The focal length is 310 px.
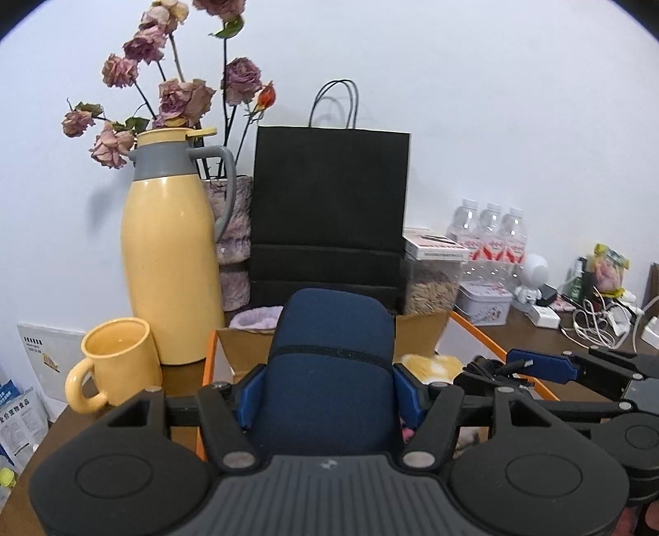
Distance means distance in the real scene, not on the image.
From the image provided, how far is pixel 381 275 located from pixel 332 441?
1.423 ft

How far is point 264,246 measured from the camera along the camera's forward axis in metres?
0.503

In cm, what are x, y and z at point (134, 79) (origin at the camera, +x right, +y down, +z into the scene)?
(-32.3, -36.1, 33.0)

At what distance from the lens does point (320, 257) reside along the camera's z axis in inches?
20.12

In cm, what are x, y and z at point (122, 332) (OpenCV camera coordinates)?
(-27.4, 4.6, 33.5)

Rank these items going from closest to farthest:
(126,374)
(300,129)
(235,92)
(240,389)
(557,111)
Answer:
(240,389)
(126,374)
(235,92)
(300,129)
(557,111)

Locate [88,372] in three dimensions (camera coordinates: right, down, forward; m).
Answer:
(-0.268, 0.083, 0.253)

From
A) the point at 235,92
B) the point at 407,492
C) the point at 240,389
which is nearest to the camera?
the point at 407,492

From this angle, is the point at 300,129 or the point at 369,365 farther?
the point at 300,129

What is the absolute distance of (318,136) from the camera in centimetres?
44.4

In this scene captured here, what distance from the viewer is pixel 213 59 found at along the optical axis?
1.469 feet

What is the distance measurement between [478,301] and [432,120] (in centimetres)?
37.0

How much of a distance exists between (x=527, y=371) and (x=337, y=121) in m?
0.534

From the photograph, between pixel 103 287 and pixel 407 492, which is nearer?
pixel 407 492

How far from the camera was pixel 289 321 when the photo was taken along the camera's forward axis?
6.20 inches

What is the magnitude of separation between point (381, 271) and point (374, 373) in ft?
1.308

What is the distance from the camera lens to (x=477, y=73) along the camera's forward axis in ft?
1.531

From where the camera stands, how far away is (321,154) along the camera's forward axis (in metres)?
0.453

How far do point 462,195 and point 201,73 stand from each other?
0.605 metres

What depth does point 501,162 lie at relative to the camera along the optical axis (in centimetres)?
54.8

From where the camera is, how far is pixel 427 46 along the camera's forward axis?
0.448m

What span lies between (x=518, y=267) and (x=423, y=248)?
0.313m

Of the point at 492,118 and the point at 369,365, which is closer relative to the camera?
the point at 369,365
